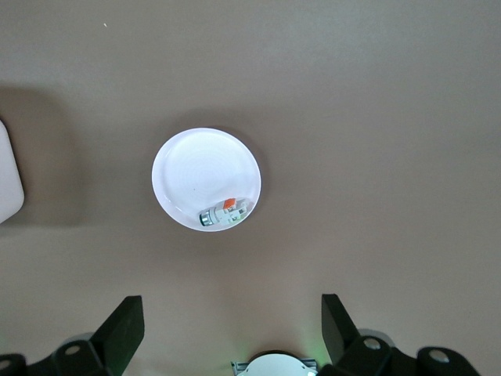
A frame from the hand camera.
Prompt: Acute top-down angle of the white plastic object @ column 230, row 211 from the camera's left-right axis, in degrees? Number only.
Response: 15

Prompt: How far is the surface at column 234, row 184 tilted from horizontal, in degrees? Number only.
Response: 2

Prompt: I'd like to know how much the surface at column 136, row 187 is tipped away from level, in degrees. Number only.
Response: 0

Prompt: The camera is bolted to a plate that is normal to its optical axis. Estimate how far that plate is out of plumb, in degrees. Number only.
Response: 69

